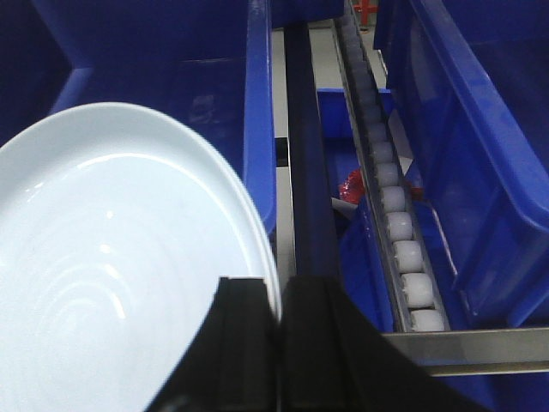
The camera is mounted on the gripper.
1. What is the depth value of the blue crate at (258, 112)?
28.4 cm
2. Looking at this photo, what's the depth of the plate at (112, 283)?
15.7 cm
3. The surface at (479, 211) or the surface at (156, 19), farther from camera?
the surface at (156, 19)
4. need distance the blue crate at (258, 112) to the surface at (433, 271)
24.7 cm
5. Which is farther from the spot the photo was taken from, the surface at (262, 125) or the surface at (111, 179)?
the surface at (262, 125)
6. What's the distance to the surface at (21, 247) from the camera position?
17.3 cm
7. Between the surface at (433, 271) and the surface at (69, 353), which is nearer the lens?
the surface at (69, 353)
